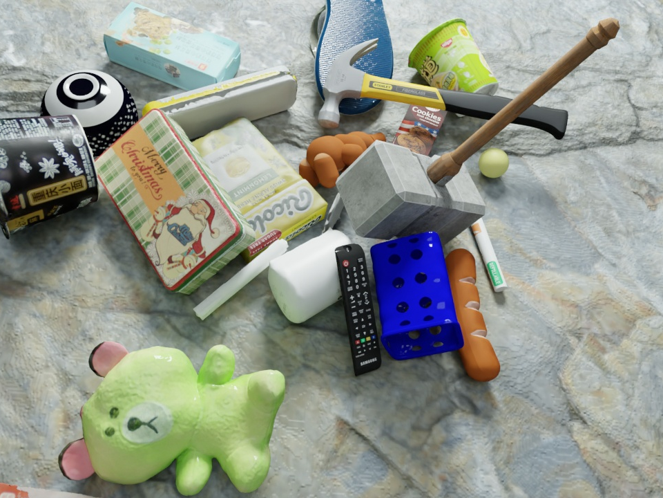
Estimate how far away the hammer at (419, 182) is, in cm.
67.6
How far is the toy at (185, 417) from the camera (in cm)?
62.5
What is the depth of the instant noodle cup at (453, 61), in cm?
90.2
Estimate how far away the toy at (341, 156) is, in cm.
82.5
